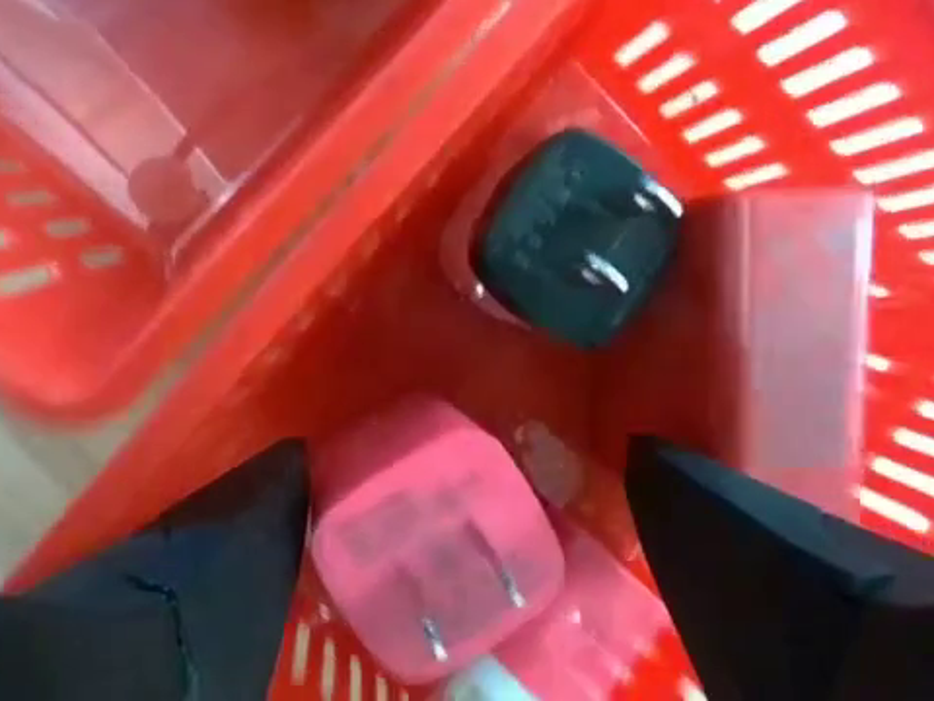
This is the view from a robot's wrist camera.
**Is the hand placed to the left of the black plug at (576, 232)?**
yep

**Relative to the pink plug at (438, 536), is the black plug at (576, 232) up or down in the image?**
up

